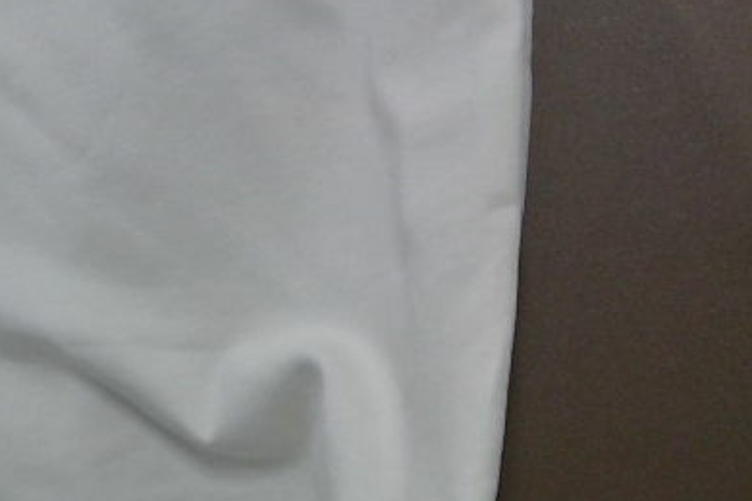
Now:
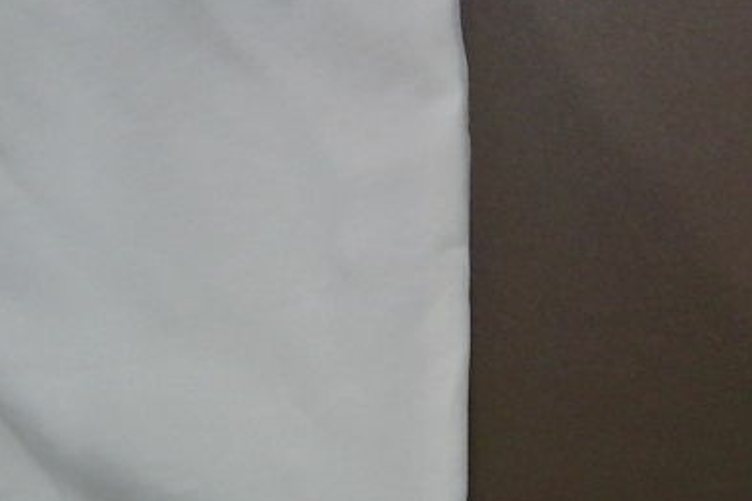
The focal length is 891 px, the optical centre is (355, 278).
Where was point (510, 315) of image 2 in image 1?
[556, 363]
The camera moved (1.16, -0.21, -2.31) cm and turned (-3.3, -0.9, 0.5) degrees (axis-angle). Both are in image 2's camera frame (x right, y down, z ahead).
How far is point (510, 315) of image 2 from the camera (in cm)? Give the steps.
Same point in image 1: (556, 363)
Lens distortion: small
With the camera's turn undone = (556, 363) rotated by (3.3, 0.9, -0.5) degrees = (570, 310)
Parallax in x = 570 - 510 = 60 px
Pixels from centre = 570 - 355 = 215 px
Depth = (focal length * move right - pixels from centre * move ahead) / parallax = (891 * 1.16 - 215 * (-2.31)) / 60 = (1033.56 - (-496.65)) / 60 = 1530.21 / 60 = 25.5 cm
